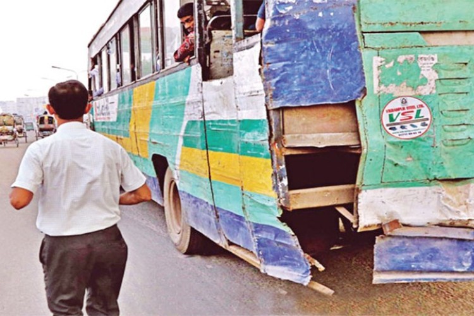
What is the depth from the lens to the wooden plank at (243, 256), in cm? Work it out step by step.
Edges: (226, 247), (260, 267)
True span across the line of sight ≈ 30.2 cm
Span in pixels = √((260 − 226)² + (267 − 247)²) = 39 px
Focal length ≈ 570 px
Distance = focal length × true span ÷ span in pixels = 570 × 30.2 ÷ 39 = 441.4 cm
